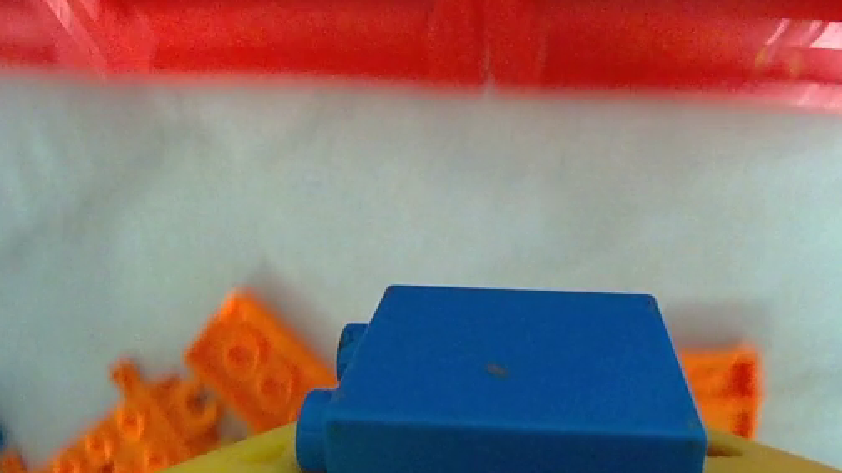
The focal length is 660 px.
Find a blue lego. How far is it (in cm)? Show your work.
Location: (508, 440)
Endpoints: (298, 447), (705, 447)
Apparent size = 705 - 298 = 407 px
Real size ≈ 4.3 cm
Distance from the camera = focal length × real size / apparent size = 660 × 4.3 / 407 = 7.0 cm
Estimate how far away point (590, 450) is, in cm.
6.4
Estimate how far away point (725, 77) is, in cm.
17.6
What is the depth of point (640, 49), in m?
0.174
